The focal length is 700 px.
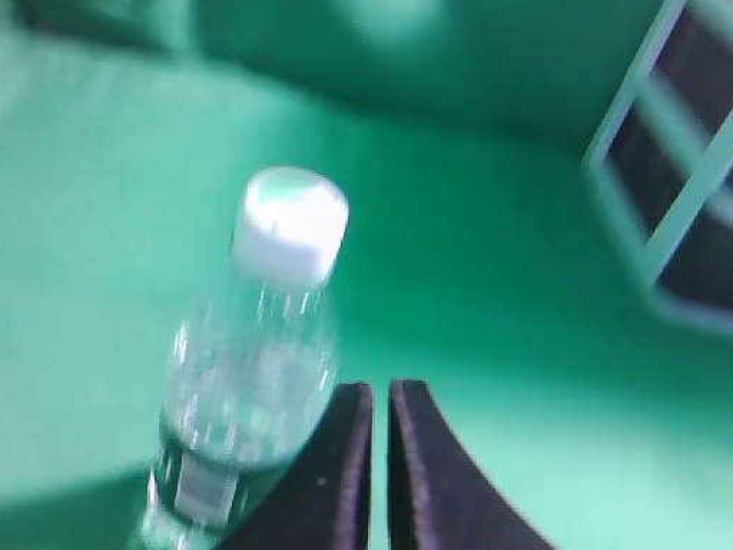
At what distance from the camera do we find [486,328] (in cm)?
46.9

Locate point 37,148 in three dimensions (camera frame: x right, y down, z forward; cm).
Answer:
(-23.1, -8.9, 49.8)

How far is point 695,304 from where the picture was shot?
21.00 inches

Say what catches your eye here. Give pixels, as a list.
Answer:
- clear plastic water bottle (251, 368)

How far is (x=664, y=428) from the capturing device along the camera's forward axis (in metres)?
0.436

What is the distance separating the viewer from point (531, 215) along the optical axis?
1.958 feet

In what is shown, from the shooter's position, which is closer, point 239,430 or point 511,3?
point 239,430

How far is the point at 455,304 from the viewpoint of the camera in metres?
0.481

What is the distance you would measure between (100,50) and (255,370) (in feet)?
1.622

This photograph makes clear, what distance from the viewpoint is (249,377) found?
23.9cm

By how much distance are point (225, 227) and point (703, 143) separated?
34.5 centimetres

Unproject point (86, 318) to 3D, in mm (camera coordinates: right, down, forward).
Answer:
(-155, 24, 394)

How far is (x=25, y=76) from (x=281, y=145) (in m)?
0.208

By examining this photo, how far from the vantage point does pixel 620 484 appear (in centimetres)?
39.4

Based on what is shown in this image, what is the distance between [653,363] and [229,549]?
0.462 meters

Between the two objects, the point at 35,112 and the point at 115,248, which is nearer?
the point at 115,248

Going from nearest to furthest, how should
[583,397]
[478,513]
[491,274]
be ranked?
[478,513] → [583,397] → [491,274]

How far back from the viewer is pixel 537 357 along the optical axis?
1.506 ft
